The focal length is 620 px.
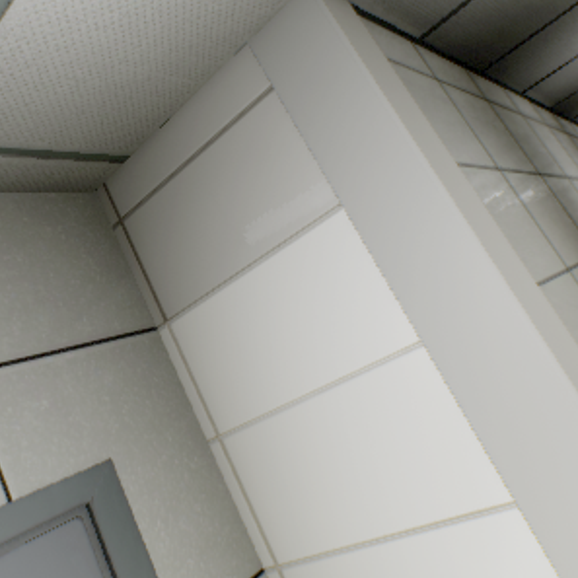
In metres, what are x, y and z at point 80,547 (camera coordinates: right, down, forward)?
(-0.65, 0.78, 1.89)

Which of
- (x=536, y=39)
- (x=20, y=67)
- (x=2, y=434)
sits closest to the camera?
(x=20, y=67)

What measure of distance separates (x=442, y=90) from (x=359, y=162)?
3.47ft

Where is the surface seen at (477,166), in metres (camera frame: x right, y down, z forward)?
(0.70, -0.49, 2.59)

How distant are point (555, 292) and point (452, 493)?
2.70 feet

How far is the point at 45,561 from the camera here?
1780 mm

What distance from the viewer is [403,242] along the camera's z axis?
2.02 m

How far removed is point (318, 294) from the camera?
2.22m

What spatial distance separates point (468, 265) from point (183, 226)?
1.09 metres

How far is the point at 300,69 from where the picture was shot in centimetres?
211

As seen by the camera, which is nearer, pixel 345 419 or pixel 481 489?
pixel 481 489

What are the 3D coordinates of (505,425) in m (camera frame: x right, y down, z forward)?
(0.58, 0.37, 1.95)

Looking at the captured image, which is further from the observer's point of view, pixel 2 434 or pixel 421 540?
pixel 421 540

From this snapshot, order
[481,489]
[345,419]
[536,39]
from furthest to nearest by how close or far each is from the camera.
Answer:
[536,39] > [345,419] > [481,489]

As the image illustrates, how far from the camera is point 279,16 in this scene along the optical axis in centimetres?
212

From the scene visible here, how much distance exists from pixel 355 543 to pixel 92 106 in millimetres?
1746

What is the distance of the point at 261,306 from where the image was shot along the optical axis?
2.34m

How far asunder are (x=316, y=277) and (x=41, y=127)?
1088 mm

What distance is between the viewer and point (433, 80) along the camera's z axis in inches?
112

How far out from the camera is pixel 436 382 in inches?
80.9

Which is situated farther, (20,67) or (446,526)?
(446,526)

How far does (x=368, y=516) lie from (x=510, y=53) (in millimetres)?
2774

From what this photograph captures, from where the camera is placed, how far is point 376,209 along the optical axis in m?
2.05
